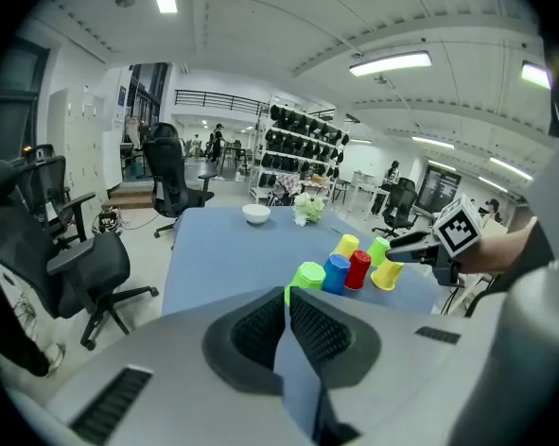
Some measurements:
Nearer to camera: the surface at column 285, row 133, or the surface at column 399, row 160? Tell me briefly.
Going with the surface at column 285, row 133.

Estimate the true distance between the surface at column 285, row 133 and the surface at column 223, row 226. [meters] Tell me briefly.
Straight line: 2.46 meters.

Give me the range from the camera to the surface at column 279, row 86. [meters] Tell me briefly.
About 2.72 meters from the camera.

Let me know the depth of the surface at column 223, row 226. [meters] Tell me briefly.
0.47 meters.

